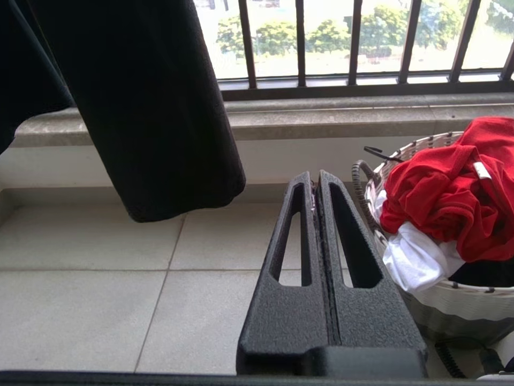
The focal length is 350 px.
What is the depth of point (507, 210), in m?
0.457
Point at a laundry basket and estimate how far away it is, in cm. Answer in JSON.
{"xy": [457, 310], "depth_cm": 52.2}
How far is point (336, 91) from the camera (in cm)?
89.0
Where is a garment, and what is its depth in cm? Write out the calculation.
Location: (455, 189)
Edges: (442, 147), (467, 261)
Apparent size = sqrt((467 - 442)**2 + (261 - 147)**2) = 117 px
Real size ~ 16.3 cm
Depth = focal length * real size / apparent size = 350 * 16.3 / 117 = 48.8 cm
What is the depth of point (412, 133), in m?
0.864
